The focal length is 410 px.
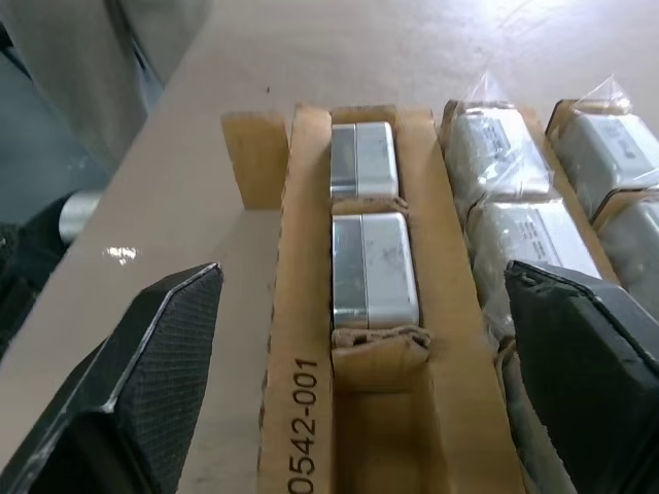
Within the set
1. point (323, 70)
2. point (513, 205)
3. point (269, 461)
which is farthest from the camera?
point (323, 70)

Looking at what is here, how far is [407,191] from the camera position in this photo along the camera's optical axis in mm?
138

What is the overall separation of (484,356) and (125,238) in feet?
0.483

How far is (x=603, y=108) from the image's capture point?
0.487ft

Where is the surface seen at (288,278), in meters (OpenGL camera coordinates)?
(-0.011, -0.010, -0.118)

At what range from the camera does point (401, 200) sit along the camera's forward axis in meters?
0.129

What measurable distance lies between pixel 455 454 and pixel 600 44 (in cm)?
27.3

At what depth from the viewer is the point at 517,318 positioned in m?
0.091

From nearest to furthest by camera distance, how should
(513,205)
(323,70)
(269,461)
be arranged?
(269,461)
(513,205)
(323,70)

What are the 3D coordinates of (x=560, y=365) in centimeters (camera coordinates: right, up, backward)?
(4.3, -2.2, -7.4)

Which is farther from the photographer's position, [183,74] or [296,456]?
[183,74]

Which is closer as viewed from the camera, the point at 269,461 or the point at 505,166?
the point at 269,461

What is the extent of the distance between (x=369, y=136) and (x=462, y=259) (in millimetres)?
55

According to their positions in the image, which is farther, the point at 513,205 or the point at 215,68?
the point at 215,68

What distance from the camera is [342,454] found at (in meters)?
0.107

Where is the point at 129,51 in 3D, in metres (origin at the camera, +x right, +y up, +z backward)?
(-0.331, 0.324, -0.680)

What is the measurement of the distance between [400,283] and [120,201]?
14.4cm

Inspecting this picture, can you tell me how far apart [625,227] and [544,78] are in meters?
0.143

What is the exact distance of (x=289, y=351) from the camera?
104mm

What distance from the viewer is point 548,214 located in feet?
0.383

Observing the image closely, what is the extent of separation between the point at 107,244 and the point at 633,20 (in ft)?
1.121

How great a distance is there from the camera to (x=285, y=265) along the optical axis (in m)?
0.121

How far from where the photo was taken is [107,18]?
2.046 ft
